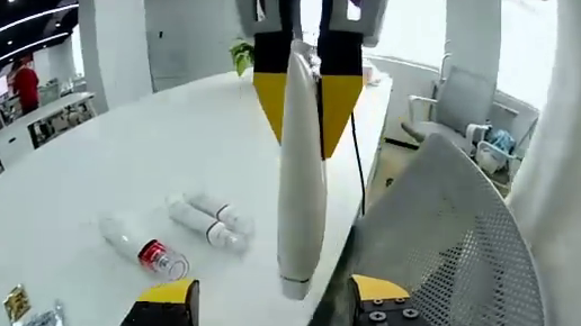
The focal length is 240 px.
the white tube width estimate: 23mm
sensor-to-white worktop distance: 475mm
